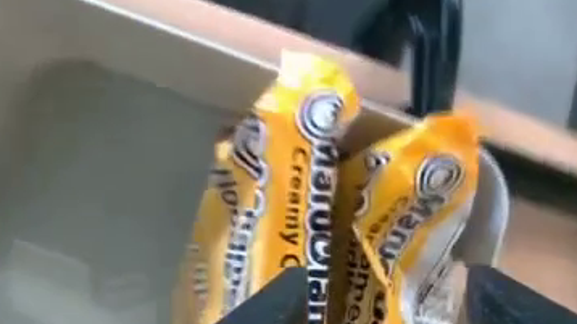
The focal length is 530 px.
Input: How big is the gap between the gripper tips and the white bin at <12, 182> (cm)?
Output: 19.7
Input: Which way should I jog the tool to line it up with the yellow chicken packet at <263, 229>, left or right?
Output: left
Input: How far does the TCP still need to travel forward to reach the level of the yellow chicken packet at <263, 229> (cm)?
Output: 4.6
